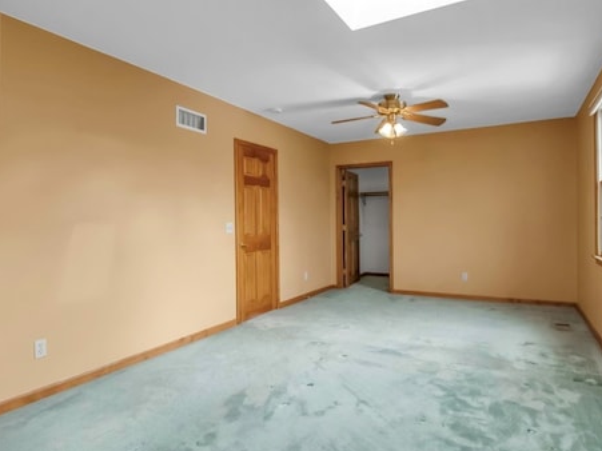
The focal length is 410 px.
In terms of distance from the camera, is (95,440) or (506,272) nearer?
(95,440)

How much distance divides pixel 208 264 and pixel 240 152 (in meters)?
1.38

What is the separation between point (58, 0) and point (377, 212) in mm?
6999

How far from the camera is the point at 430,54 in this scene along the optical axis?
3256 mm

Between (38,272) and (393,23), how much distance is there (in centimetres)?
292

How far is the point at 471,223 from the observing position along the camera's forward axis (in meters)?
5.96

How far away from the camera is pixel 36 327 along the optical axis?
2712mm

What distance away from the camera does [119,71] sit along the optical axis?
3.32 meters

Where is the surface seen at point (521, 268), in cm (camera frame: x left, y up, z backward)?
(-306, -61, -567)

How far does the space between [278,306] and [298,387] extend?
8.44ft

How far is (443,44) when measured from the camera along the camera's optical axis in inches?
122

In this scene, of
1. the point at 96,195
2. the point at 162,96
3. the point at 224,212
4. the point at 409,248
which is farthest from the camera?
the point at 409,248

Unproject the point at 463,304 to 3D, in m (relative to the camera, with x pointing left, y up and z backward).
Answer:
(-2.24, -1.09, -5.59)

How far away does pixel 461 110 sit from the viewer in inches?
195

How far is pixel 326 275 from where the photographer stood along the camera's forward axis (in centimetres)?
675

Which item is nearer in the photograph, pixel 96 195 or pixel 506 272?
pixel 96 195

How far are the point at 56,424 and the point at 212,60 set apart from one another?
2828mm

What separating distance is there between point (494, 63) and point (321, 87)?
1.54 metres

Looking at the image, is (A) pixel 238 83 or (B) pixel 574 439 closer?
(B) pixel 574 439

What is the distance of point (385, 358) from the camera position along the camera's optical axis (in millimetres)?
3474

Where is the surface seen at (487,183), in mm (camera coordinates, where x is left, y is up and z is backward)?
(-2666, 597, -5841)

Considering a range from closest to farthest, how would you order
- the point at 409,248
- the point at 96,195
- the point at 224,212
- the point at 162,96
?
the point at 96,195, the point at 162,96, the point at 224,212, the point at 409,248

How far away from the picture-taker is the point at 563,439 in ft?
7.12
